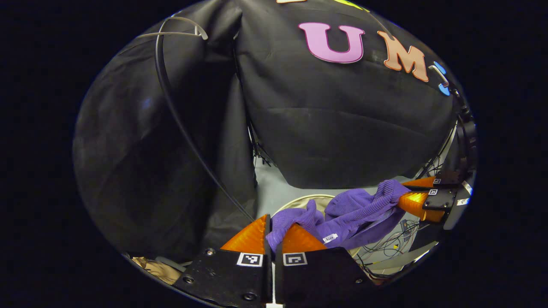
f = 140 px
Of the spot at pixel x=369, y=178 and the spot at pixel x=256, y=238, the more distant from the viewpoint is the spot at pixel x=369, y=178.
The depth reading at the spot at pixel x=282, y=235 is 3.7 inches.
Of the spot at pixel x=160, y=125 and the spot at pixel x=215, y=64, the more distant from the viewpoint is the spot at pixel x=215, y=64.
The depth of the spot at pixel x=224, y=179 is 25.2 inches.
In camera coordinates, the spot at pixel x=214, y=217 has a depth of 25.6 inches.
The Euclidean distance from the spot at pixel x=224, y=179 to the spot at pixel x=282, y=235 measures 23.7 inches.
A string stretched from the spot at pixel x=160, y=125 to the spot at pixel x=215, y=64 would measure 13.3 inches.
